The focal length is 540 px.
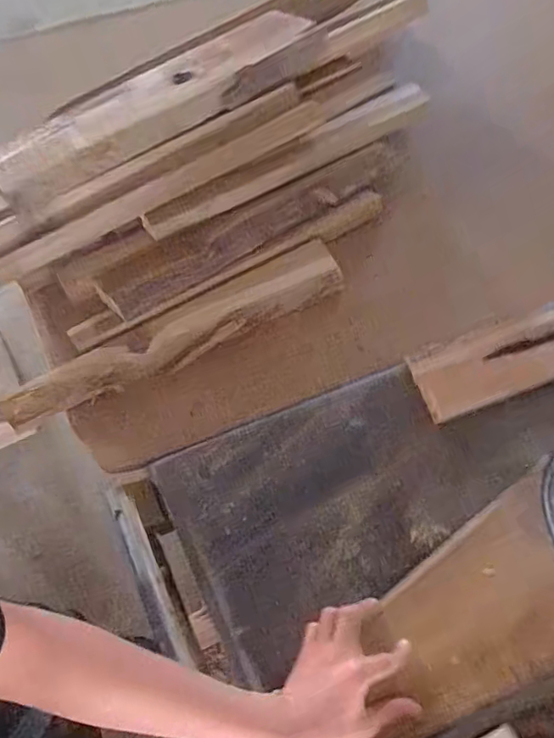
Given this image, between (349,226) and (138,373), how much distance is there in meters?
0.378

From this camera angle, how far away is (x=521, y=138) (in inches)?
53.03

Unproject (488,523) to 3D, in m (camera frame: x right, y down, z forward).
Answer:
(0.238, 0.176, 0.573)

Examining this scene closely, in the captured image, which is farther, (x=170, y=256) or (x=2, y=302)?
(x=2, y=302)

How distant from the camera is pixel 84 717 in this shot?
1.289 feet

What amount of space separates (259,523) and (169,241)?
15.67 inches

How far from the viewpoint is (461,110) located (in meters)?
1.327

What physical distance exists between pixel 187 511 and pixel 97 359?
0.733 ft

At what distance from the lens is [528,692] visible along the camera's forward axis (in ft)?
1.587

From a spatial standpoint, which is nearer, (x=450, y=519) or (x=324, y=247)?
(x=450, y=519)

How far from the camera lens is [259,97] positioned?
80.4cm

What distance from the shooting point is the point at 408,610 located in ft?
1.722

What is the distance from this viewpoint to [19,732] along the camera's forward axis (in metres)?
0.424

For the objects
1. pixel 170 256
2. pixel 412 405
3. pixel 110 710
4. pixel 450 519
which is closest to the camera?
pixel 110 710

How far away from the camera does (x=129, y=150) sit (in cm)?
73.3

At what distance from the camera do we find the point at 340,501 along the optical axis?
62.2 centimetres

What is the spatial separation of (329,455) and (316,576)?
0.489ft

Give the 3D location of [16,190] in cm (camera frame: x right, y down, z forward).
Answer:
(-31.8, -20.8, 71.8)

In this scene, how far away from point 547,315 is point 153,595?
60.9 centimetres

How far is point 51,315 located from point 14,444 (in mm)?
892

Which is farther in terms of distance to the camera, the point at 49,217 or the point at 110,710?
the point at 49,217

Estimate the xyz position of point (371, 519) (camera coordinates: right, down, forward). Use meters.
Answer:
(0.113, 0.182, 0.611)

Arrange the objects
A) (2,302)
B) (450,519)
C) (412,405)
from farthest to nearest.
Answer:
(2,302) → (412,405) → (450,519)
